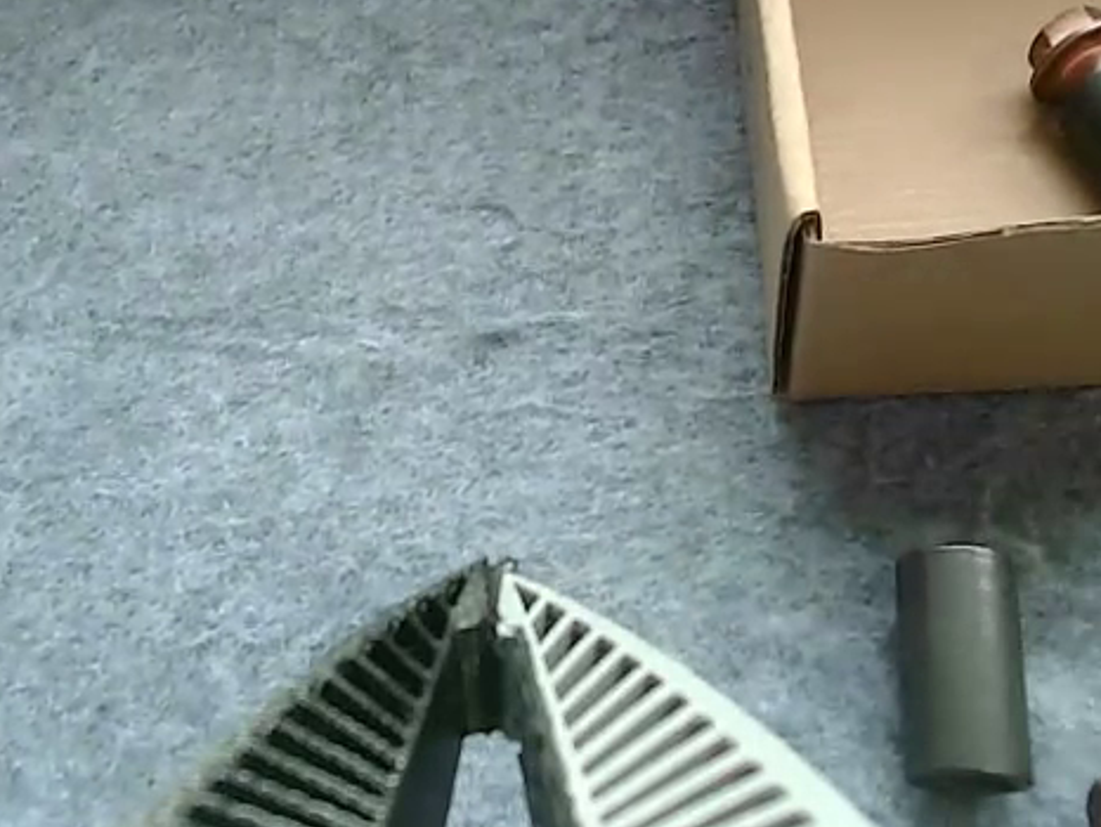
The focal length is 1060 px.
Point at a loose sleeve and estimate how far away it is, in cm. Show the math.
Pixel: (962, 667)
Opposite edges: (951, 544), (968, 782)
Apparent size = sqrt((968 - 951)^2 + (782 - 544)^2) = 239 px
Real size: about 3.5 cm
Depth = focal length * real size / apparent size = 1060 * 3.5 / 239 = 15.5 cm
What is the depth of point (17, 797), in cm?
18.5
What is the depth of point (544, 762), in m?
0.105
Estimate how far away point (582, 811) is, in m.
0.092
